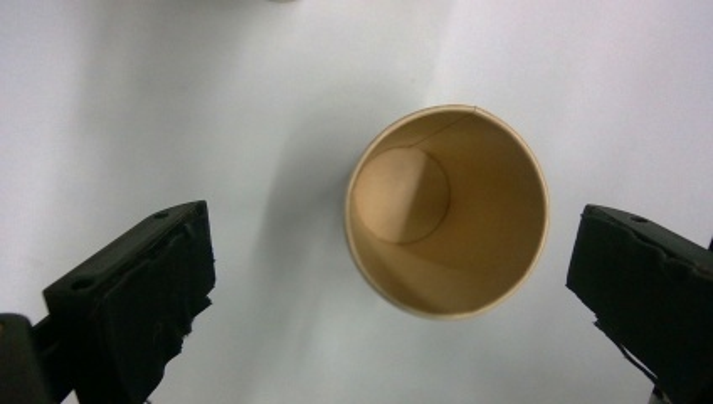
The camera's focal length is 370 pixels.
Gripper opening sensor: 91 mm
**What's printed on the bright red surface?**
The surface is whitish-grey, not red.

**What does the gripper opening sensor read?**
91 mm

**Estimate, in the real 3D scene, the distance from pixel <195, 46> to pixel <443, 334>. (in cm) A rough figure will do.**
approximately 21cm

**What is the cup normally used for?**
It is normally used for holding drinks.

**Order pixel <167, 93> and pixel <431, 285> by distance to the camera: which is closest?**
pixel <431, 285>

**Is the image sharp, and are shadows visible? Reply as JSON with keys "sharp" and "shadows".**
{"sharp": false, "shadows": true}

**Based on this photo, what's the distance between pixel <167, 93> and the cup at pixel <448, 209>? (in cm) A rough figure will do.**
approximately 16cm

**What's the spatial distance between pixel <431, 285> and pixel <348, 123>? (in cm) A rough figure will do.**
approximately 10cm

